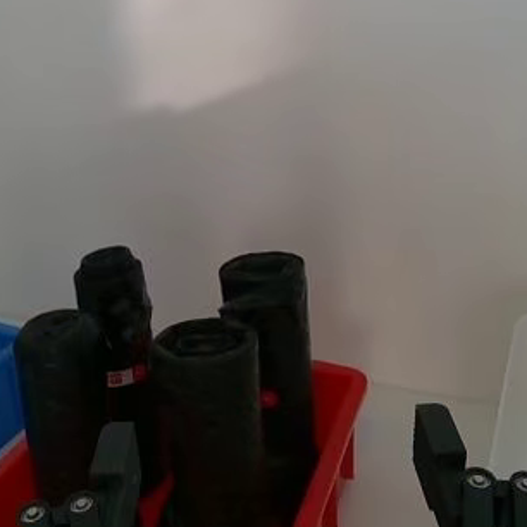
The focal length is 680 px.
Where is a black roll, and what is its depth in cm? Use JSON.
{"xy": [266, 290], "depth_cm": 35.5}
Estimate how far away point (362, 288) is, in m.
0.519
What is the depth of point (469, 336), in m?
0.501
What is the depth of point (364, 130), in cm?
47.4
